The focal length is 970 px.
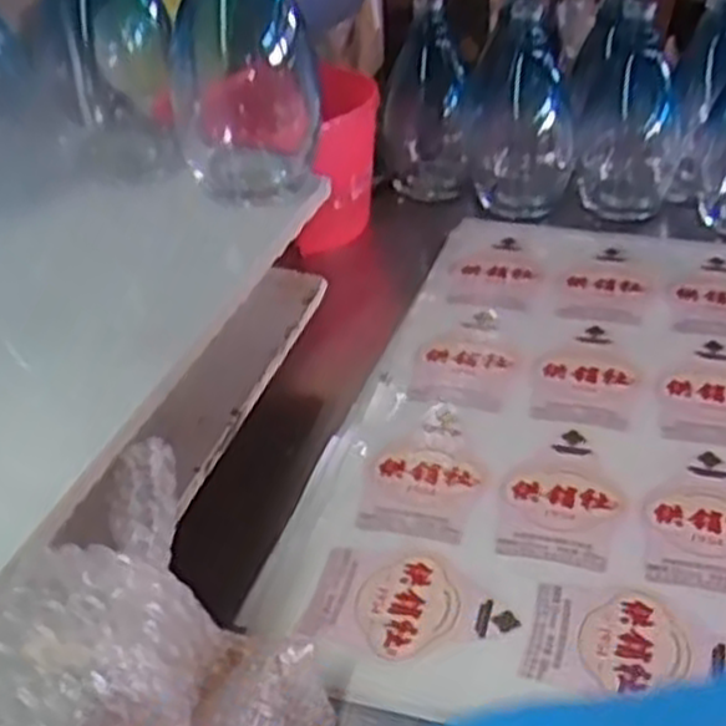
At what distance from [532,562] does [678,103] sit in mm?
468

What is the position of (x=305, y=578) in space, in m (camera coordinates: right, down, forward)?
(-0.027, 0.101, 0.451)

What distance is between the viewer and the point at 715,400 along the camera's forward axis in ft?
1.78

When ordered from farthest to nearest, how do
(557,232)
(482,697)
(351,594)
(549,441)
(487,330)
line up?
(557,232) → (487,330) → (549,441) → (351,594) → (482,697)

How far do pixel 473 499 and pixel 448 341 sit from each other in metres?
0.14

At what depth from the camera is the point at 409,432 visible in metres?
0.53

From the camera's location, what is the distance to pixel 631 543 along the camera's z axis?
0.46 meters

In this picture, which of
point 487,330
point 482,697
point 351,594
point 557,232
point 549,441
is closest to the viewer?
point 482,697

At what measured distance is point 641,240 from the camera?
70.0 cm

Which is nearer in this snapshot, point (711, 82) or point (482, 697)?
point (482, 697)

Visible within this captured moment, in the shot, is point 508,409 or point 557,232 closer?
point 508,409

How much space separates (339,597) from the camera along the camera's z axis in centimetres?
44.0

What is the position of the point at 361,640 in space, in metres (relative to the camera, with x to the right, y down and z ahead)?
(-0.001, 0.122, 0.420)

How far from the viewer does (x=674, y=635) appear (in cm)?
41.2

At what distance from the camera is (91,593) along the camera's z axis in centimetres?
29.8

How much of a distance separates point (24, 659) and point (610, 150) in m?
0.61

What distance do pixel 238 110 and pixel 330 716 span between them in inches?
12.24

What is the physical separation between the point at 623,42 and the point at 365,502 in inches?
16.75

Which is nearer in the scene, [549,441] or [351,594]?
[351,594]

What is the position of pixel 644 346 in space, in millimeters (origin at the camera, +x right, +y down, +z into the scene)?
(169, -10, 582)

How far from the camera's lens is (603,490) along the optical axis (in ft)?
1.60

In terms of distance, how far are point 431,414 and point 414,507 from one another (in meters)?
0.07

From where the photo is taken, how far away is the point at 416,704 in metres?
0.39
